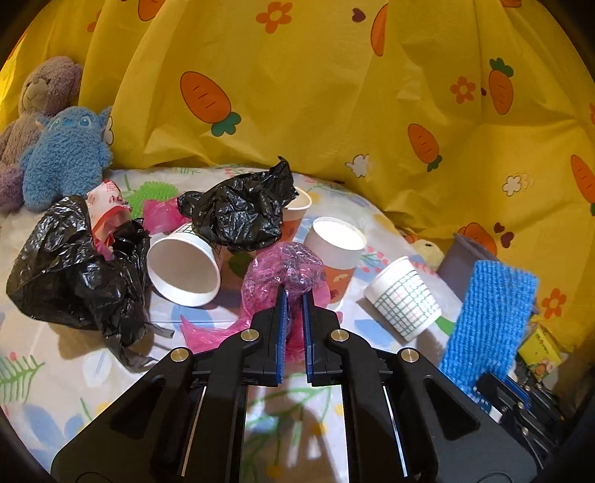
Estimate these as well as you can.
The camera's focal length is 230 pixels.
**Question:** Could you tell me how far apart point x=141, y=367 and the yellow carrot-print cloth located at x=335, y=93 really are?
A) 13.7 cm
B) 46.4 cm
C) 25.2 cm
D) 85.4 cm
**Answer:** B) 46.4 cm

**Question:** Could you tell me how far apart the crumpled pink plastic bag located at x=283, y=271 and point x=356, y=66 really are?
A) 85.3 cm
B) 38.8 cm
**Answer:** B) 38.8 cm

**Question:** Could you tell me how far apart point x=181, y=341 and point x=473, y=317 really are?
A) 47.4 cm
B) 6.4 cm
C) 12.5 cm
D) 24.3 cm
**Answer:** D) 24.3 cm

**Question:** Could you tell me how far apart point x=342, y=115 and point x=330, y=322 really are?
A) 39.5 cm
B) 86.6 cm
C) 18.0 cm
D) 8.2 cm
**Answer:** A) 39.5 cm

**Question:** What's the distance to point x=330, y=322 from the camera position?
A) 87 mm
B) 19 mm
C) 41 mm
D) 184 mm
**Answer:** A) 87 mm

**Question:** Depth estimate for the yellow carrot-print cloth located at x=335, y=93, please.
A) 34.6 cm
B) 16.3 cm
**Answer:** A) 34.6 cm

